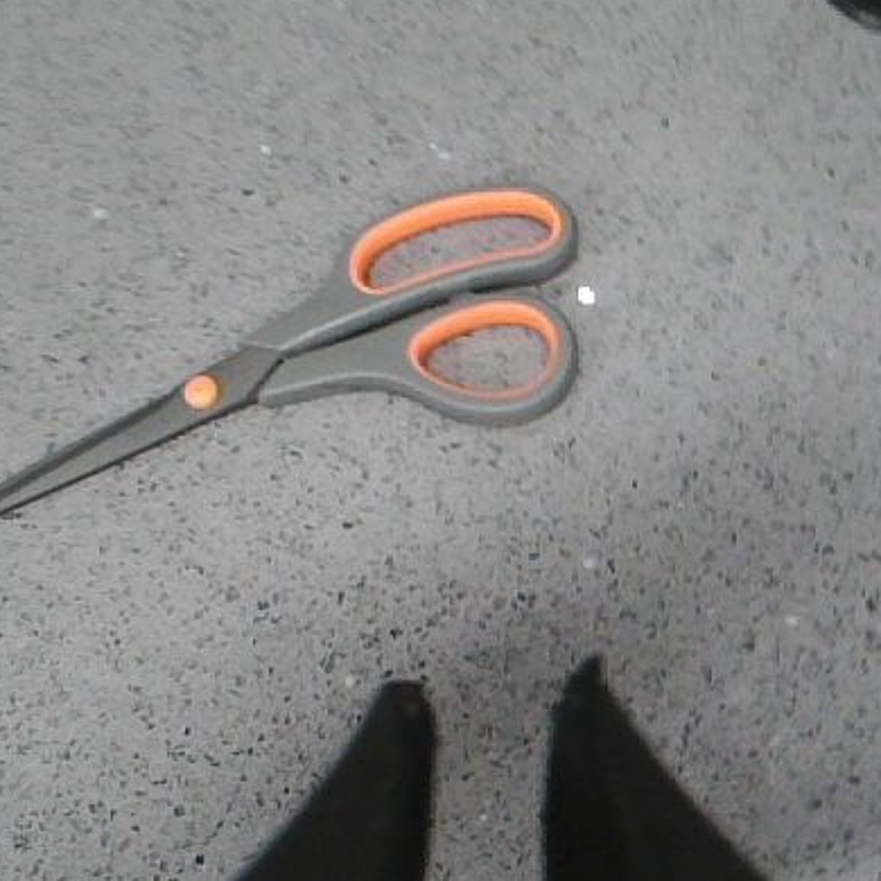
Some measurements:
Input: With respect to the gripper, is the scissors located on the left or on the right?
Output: My answer: left.
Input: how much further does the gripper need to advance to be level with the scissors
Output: 227 mm forward.
